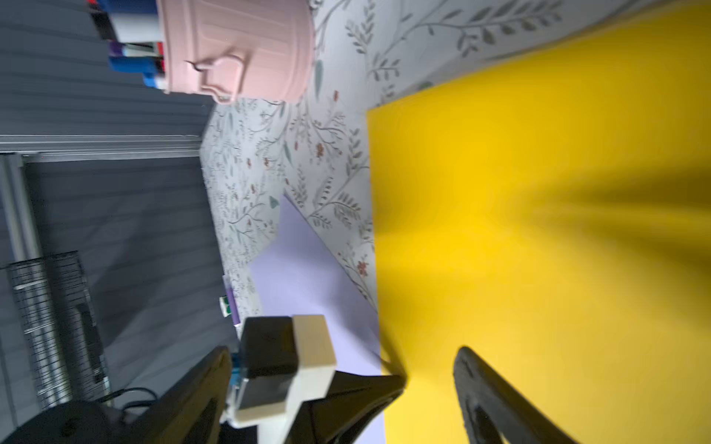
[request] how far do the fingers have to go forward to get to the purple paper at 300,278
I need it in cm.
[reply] Something like 20.0 centimetres.
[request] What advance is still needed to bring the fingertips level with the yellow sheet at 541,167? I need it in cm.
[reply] Looks like 4.7 centimetres.
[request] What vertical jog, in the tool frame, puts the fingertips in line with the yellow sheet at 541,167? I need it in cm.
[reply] Looks like 5.7 centimetres up.
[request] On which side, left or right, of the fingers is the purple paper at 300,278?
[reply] For the purple paper at 300,278, it's left.
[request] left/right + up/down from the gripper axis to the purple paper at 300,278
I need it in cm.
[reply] Go 6.2 centimetres left and 12.7 centimetres down.
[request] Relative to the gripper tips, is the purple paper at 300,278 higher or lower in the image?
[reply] The purple paper at 300,278 is higher in the image.
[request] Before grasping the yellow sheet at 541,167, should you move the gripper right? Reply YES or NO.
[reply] YES
